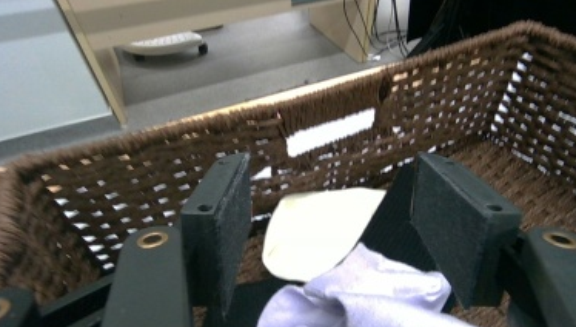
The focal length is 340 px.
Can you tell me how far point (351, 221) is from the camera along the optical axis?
252 mm

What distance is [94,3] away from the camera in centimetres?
111.7

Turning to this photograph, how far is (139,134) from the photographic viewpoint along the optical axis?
0.189 meters

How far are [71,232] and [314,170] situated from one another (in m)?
0.164

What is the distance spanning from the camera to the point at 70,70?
1195 millimetres

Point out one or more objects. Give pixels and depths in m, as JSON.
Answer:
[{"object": "cream sock", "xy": [316, 232], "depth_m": 0.247}, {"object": "lavender sock", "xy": [371, 306], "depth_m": 0.157}]

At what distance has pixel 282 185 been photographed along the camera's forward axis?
0.254 meters

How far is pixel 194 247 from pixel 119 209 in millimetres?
162

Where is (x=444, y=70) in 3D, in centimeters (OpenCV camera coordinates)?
(12.3, -7.4, 25.8)

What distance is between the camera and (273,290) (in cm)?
22.0

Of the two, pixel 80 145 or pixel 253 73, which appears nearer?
pixel 80 145

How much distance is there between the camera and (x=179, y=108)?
1484mm

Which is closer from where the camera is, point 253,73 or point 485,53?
point 485,53

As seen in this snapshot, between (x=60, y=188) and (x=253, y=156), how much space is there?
112 millimetres

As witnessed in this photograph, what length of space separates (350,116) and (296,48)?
5.588 feet

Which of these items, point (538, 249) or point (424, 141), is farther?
point (424, 141)

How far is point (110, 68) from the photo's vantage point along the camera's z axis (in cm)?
145.8

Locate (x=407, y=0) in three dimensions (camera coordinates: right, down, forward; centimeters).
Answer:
(59.5, -80.9, 162.7)
